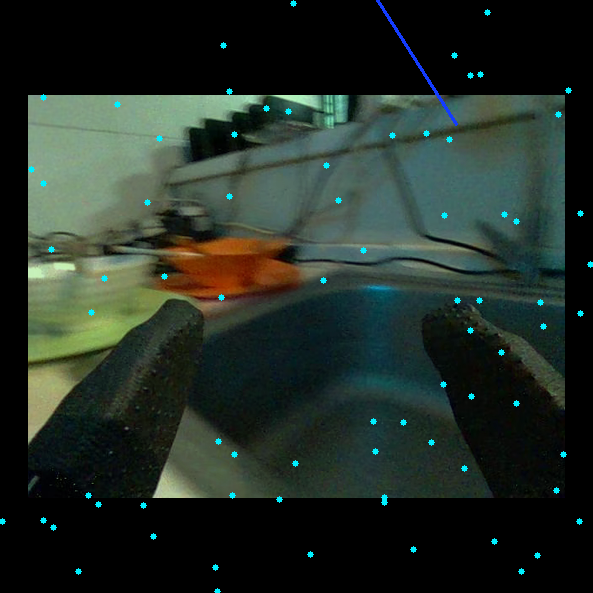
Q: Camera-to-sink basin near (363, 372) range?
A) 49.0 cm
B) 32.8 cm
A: A)
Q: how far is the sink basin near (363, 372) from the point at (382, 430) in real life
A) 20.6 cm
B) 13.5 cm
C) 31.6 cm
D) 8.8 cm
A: D)
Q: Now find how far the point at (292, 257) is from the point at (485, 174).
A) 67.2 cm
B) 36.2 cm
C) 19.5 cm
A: B)
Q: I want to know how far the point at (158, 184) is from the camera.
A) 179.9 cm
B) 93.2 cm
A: B)
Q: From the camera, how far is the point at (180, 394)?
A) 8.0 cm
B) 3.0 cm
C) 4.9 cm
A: A)
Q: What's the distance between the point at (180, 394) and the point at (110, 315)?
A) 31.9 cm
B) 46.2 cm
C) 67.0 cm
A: A)
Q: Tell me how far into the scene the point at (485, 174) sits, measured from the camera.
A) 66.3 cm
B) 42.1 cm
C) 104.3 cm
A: B)
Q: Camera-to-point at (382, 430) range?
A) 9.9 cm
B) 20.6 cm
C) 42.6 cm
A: C)
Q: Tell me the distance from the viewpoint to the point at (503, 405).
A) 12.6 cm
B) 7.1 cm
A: B)
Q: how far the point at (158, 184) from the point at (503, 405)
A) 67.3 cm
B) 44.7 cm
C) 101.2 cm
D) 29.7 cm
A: C)
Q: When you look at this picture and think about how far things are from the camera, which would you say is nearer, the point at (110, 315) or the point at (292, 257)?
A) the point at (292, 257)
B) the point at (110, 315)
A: B)
